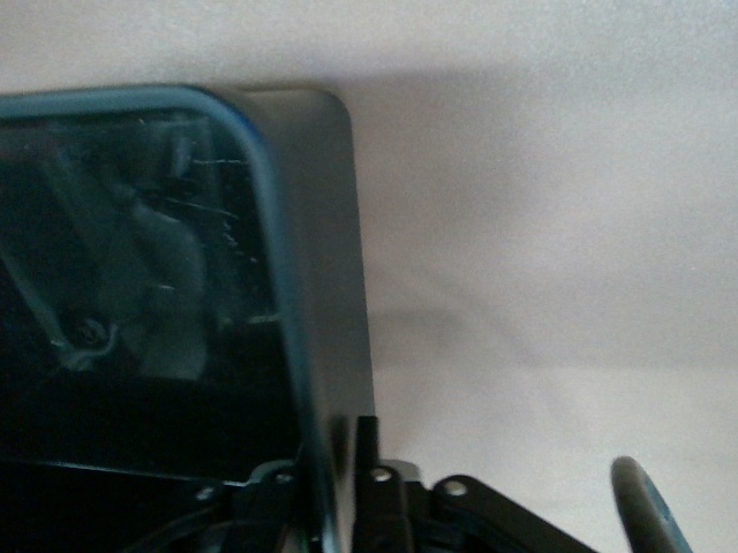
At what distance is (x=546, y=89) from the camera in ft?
0.475

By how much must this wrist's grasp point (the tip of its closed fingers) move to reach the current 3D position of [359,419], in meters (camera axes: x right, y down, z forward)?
(0.006, -0.011, -0.009)

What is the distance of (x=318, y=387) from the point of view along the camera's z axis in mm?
110

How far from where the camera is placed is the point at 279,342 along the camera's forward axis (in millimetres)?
208

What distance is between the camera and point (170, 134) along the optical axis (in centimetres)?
17.4

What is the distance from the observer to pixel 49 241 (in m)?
0.205

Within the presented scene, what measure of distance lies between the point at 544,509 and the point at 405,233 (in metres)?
0.174

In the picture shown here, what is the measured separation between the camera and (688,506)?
220 mm

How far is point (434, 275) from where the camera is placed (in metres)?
0.184

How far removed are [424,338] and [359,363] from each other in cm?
4.1

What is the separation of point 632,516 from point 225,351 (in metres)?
0.207

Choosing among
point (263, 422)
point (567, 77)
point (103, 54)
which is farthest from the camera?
point (263, 422)

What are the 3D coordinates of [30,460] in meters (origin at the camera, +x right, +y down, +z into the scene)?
(-0.198, 0.106, 0.257)

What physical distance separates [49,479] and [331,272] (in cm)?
22.9

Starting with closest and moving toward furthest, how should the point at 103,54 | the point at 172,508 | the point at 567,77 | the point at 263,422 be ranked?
the point at 172,508 < the point at 567,77 < the point at 103,54 < the point at 263,422

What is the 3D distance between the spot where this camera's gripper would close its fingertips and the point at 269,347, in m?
0.065

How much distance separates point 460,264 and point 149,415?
0.183 metres

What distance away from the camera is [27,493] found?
0.769 feet

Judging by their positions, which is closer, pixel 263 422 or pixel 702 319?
pixel 702 319

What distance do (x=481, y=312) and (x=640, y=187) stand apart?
0.245 ft

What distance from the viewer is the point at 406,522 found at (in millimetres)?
92

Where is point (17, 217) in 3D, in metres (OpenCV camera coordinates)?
(-0.161, -0.028, 0.201)

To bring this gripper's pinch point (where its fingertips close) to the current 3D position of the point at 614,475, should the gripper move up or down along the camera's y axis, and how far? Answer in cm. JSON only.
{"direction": "down", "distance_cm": 3.4}

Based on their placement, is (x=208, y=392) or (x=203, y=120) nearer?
(x=203, y=120)

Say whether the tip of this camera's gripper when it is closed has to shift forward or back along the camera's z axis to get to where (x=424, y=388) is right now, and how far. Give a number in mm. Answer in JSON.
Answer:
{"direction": "forward", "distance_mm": 49}

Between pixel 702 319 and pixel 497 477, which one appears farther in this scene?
pixel 497 477

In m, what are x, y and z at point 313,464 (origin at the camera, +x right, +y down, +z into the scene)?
(-0.015, 0.049, 0.117)
